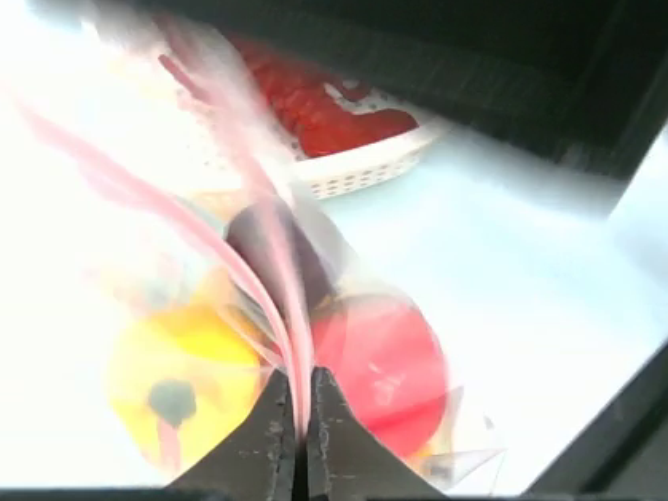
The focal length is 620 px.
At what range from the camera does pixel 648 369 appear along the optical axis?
0.390m

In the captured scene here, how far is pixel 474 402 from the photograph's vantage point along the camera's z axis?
383mm

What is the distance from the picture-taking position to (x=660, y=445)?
1.210 feet

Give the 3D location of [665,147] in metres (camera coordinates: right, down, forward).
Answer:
(0.230, -0.071, 0.447)

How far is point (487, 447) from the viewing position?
37.3 centimetres

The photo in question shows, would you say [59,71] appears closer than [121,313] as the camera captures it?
No

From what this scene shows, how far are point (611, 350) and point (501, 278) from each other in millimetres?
81

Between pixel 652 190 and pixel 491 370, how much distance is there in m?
0.171

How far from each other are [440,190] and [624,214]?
123mm

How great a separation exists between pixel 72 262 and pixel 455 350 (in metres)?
0.261

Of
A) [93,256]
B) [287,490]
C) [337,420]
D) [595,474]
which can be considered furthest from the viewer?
[93,256]

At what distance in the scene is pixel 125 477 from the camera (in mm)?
367

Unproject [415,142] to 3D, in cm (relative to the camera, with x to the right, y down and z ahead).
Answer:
(4.9, -6.6, 38.8)

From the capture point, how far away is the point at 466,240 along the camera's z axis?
1.389ft

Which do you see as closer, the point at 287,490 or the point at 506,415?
the point at 287,490

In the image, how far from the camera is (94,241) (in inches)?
16.67

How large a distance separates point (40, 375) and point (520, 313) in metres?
0.312

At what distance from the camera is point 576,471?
366 mm

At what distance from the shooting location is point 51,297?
16.16 inches

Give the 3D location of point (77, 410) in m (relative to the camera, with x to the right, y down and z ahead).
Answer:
(-0.163, 0.100, 0.383)

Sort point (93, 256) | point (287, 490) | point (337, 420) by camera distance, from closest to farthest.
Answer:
point (287, 490) < point (337, 420) < point (93, 256)

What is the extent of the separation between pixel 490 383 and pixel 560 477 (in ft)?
0.223

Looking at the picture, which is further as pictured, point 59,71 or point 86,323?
point 59,71
